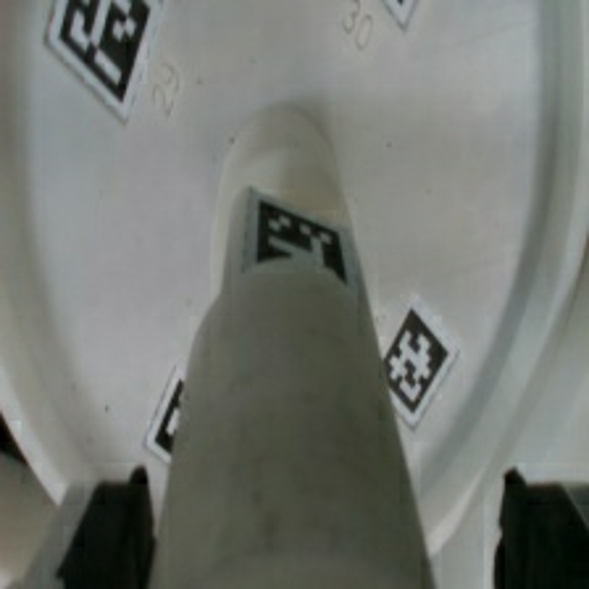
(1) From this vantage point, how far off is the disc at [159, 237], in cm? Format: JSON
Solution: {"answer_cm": 14}
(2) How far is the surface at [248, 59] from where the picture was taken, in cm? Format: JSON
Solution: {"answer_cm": 13}
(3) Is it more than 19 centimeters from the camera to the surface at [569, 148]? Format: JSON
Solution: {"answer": false}
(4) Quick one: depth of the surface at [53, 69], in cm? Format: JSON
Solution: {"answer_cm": 13}
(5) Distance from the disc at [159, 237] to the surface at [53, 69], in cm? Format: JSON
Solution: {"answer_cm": 4}
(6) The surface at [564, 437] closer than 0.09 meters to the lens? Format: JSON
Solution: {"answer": false}
